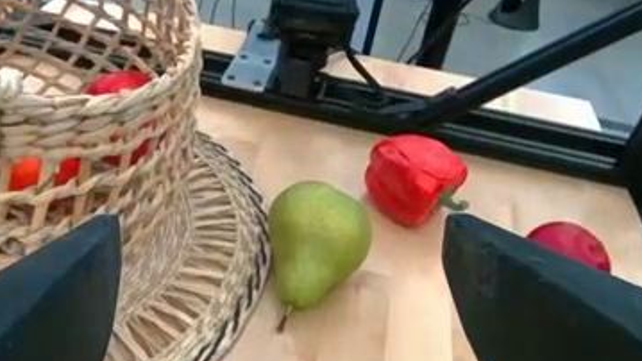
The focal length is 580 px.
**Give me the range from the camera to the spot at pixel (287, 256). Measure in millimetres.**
438 mm.

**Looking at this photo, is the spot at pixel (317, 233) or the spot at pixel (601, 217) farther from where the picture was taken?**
The spot at pixel (601, 217).

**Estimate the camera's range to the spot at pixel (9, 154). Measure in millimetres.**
263 mm.

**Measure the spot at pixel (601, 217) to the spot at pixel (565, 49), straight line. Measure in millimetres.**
165 mm.

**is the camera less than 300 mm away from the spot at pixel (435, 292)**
No.

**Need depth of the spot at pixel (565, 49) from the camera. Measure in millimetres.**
575 mm.

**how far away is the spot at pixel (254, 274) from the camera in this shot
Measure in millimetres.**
458 mm.

